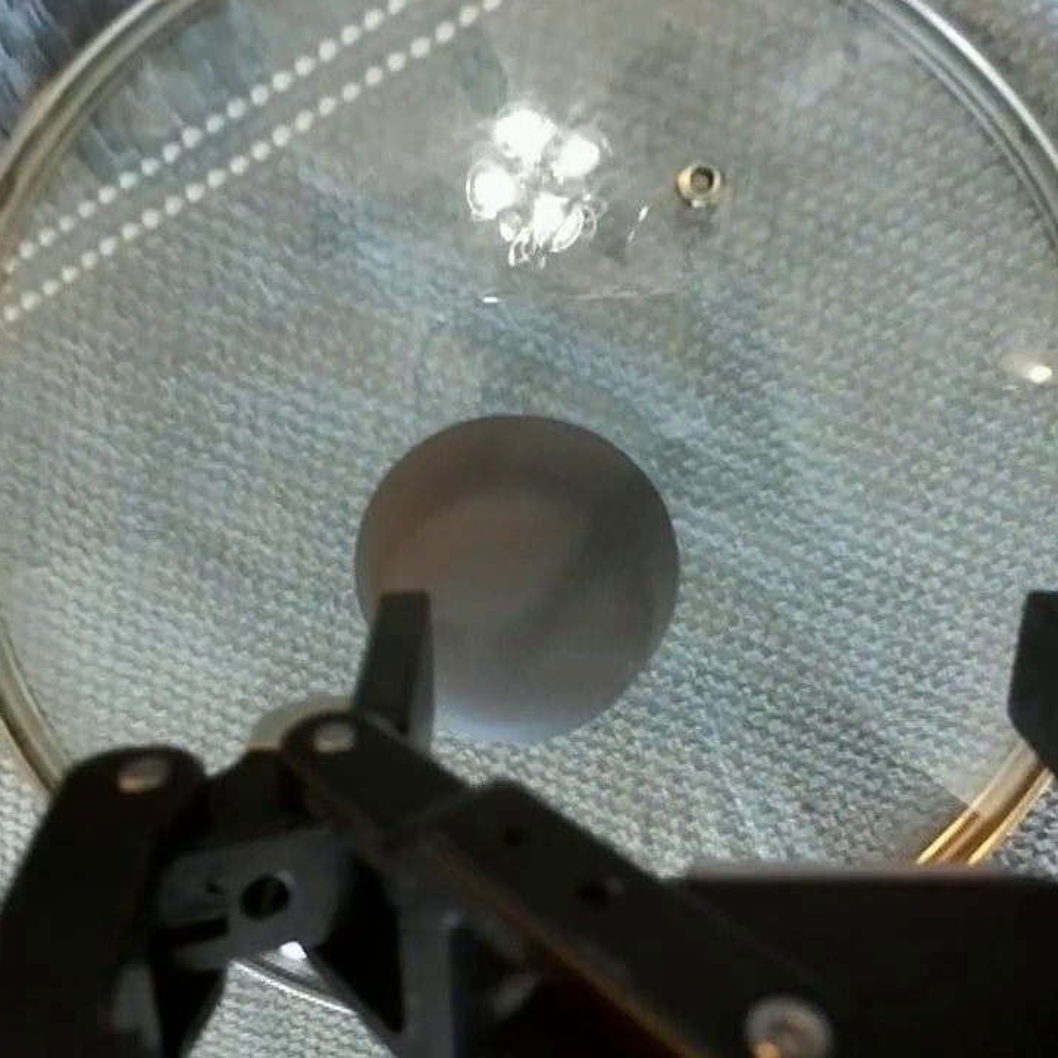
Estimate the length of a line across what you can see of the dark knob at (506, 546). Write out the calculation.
Actual span: about 6.1 cm
Opposite edges: (434, 435), (610, 706)
Span in the image = sqrt((610 - 434)^2 + (706 - 435)^2) = 323 px
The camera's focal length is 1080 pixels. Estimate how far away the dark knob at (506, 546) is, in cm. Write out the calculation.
Depth = focal length * actual span / span in the image = 1080 * 6.1 / 323 = 20.4 cm
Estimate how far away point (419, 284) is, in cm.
22.8
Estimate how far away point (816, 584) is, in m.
0.244
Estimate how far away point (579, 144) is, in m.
0.219
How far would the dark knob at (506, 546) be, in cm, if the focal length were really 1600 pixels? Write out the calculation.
Depth = focal length * actual span / span in the image = 1600 * 6.1 / 323 = 30.2 cm
